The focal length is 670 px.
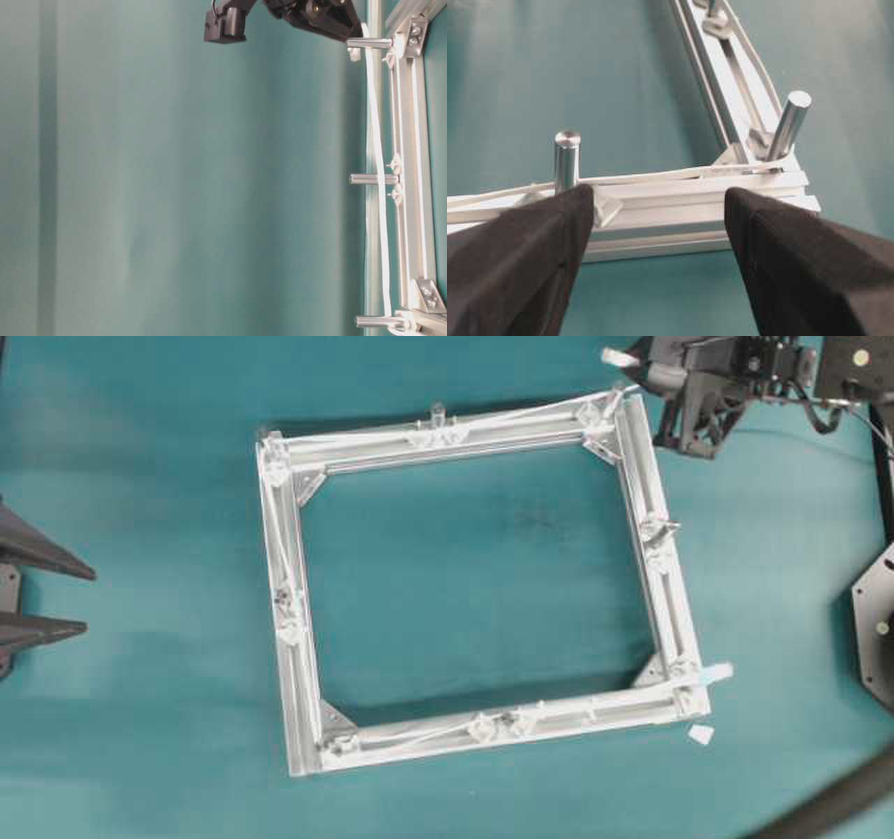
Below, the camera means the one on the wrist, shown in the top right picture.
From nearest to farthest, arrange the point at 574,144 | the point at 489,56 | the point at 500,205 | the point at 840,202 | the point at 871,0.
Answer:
the point at 574,144, the point at 500,205, the point at 840,202, the point at 489,56, the point at 871,0

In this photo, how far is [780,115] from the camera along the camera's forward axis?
1.419 feet

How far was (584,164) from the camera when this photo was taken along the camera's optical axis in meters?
0.412

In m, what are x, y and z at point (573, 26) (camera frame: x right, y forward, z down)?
(-0.074, 0.505, -0.107)

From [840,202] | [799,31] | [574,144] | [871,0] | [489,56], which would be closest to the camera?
[574,144]

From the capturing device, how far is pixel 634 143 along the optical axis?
429mm

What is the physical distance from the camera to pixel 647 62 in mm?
487

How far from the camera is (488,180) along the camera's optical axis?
39.2 centimetres

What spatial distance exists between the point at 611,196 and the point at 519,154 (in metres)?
0.087

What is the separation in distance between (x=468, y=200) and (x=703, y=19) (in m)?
0.228

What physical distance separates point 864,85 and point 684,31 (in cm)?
13.9

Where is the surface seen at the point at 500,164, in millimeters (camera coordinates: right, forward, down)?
(-103, 402, -2)

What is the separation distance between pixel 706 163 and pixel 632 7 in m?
0.173

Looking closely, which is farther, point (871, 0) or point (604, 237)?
point (871, 0)

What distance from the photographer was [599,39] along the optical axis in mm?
499

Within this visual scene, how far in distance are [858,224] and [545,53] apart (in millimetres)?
245

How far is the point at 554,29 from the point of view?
1.640 feet

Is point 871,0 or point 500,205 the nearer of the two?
point 500,205

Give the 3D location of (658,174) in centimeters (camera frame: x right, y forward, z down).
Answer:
(-0.7, 36.1, 0.4)

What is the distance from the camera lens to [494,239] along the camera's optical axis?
0.334 ft

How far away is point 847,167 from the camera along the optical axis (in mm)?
441

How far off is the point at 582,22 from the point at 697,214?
0.218 m

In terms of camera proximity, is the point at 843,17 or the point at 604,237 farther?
the point at 843,17
